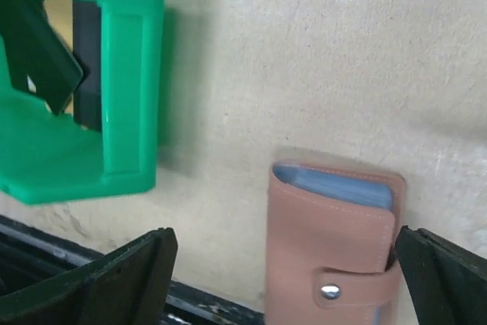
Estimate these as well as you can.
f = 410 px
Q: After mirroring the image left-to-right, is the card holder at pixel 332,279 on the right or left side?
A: Left.
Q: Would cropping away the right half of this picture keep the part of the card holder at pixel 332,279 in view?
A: No.
